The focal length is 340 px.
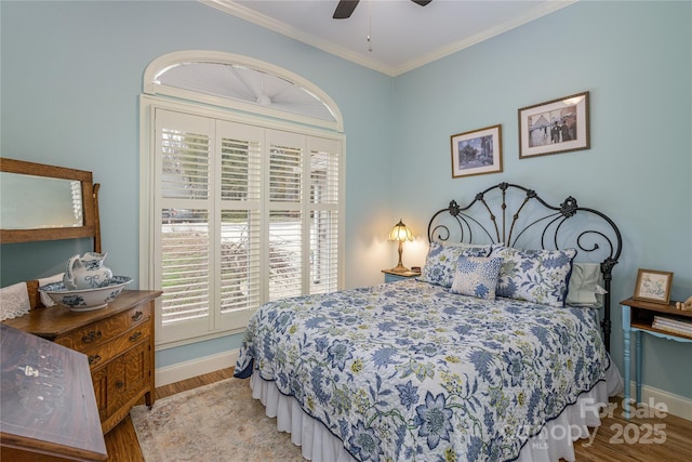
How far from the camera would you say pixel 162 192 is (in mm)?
2664

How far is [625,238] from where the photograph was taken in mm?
2521

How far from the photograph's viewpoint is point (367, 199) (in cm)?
409

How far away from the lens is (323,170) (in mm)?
3646

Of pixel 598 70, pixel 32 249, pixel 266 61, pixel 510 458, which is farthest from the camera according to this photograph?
pixel 266 61

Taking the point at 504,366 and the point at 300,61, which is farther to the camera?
the point at 300,61

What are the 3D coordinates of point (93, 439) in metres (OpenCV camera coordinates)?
(-0.42, 0.34, 0.57)

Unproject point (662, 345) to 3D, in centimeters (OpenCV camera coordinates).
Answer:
(221, 80, 239)

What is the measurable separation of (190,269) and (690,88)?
3.78 meters

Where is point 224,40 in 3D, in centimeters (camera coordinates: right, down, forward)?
(-105, -165, 296)

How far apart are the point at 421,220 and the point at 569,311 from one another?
1966 mm

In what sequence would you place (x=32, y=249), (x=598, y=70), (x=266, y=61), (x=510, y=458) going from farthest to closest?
(x=266, y=61) > (x=598, y=70) > (x=32, y=249) > (x=510, y=458)

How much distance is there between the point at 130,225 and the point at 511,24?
12.1ft

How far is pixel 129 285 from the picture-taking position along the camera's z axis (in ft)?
8.45

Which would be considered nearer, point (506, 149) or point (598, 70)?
point (598, 70)

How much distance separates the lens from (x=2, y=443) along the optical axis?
44 centimetres

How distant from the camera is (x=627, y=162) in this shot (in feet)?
8.25

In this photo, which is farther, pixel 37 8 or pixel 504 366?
pixel 37 8

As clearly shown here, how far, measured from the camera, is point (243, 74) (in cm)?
312

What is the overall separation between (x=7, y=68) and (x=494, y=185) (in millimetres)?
3750

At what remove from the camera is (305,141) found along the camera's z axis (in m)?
3.47

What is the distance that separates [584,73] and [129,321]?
3.76 meters

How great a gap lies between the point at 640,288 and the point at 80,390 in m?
2.98
